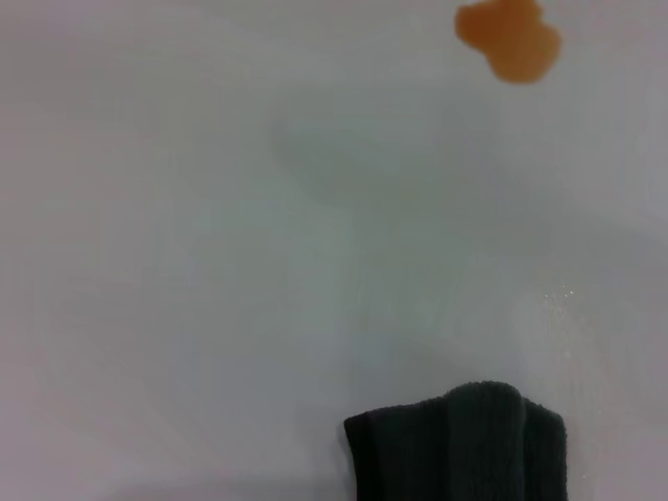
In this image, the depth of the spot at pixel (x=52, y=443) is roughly 22.3 centimeters.
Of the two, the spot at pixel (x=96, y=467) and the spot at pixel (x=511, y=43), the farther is the spot at pixel (x=511, y=43).
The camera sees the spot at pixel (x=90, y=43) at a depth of 31.0 centimeters.
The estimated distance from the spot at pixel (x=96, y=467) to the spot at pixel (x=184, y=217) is 10.1 centimeters.
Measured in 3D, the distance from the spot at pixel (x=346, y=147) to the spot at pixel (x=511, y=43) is 10.1 centimeters.
